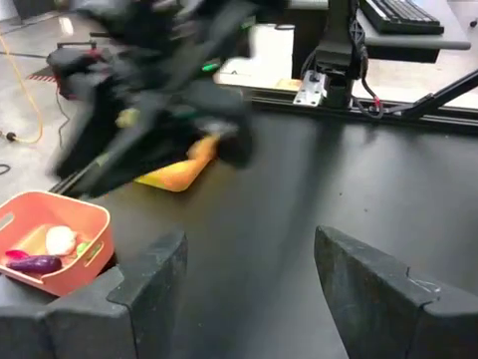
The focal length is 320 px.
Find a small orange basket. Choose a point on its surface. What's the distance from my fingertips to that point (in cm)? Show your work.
Where the fingertips would meet: at (252, 239), depth ≈ 11.0 cm
Small orange basket: at (51, 244), depth ≈ 40.1 cm
Ahead = object depth - fingertip depth = 40.1 - 11.0 = 29.1 cm
Right of the fingertips ≈ -22.5 cm
Down from the fingertips ≈ 5.9 cm
Total distance = √(ahead² + right² + down²) = √(29.1² + (-22.5)² + 5.9²) = 37.3 cm
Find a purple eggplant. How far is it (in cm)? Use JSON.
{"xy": [31, 262], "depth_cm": 36.2}
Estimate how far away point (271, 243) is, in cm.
41.2
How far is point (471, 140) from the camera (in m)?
0.556
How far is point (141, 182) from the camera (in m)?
0.522
